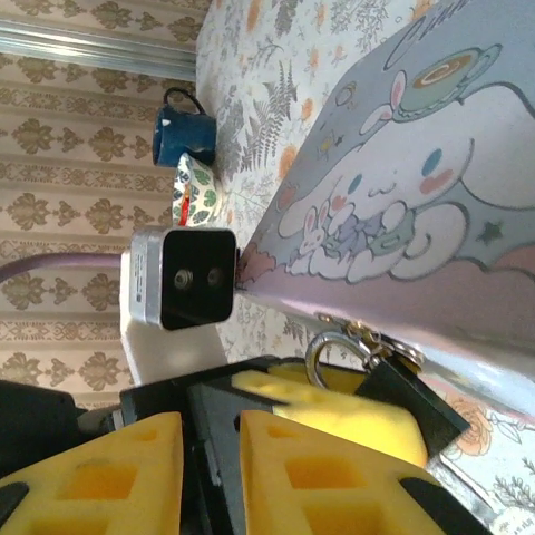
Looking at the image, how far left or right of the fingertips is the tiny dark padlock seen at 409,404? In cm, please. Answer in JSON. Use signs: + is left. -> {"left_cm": -5.7}
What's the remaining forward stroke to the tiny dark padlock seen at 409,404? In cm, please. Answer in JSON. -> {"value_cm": 2.5}
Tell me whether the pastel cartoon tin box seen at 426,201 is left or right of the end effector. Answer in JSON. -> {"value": "right"}
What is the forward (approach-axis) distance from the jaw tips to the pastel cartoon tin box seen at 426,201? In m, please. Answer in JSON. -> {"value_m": 0.037}
